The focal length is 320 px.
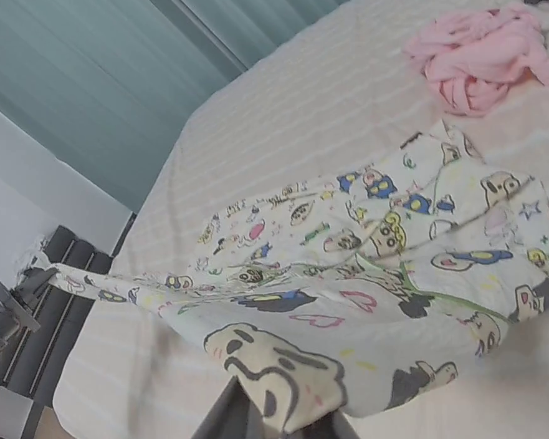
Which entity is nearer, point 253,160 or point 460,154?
point 460,154

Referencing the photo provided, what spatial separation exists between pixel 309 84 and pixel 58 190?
2.184 m

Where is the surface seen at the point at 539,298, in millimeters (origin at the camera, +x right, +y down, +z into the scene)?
(211, 66, 212)

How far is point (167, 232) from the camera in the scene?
875 mm

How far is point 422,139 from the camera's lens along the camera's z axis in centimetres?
36.7

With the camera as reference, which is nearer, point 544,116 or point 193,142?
point 544,116

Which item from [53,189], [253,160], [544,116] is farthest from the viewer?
[53,189]

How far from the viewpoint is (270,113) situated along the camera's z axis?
2.910 feet

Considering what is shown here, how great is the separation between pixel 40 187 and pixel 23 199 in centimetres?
15.7

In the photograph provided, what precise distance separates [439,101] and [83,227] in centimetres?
252.3

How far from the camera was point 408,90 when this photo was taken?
515 millimetres

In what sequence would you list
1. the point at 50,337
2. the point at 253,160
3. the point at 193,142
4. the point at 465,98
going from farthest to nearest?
the point at 50,337 > the point at 193,142 > the point at 253,160 > the point at 465,98

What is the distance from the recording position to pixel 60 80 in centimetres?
166.8

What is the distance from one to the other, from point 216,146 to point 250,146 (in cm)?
24.2

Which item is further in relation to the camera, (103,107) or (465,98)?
(103,107)

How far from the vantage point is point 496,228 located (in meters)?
0.285

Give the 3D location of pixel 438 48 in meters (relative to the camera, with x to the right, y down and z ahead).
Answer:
(0.250, -0.252, 0.417)

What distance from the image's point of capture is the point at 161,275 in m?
0.739

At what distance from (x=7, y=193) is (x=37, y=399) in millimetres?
1419

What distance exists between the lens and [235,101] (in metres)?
1.206

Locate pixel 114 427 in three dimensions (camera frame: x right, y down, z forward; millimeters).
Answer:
(-296, 397, 514)

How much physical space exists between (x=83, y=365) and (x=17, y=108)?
6.801 ft

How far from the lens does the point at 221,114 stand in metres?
1.233
